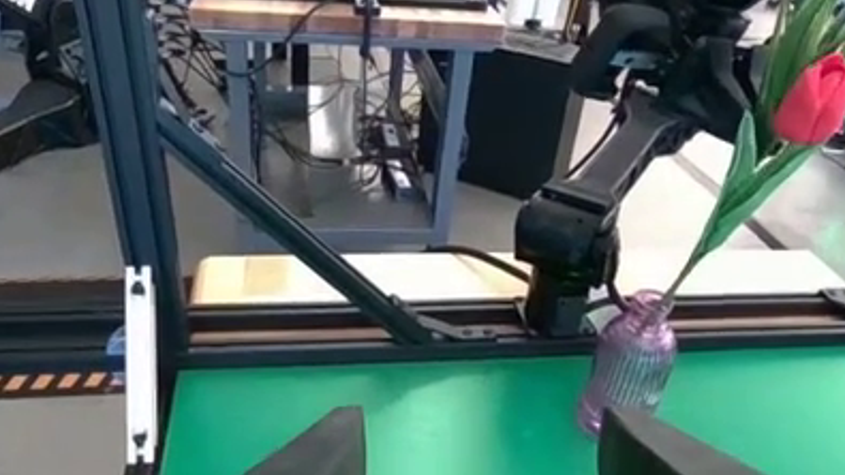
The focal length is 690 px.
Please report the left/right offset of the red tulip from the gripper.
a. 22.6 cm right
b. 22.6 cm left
a
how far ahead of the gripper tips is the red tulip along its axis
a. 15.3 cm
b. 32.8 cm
b
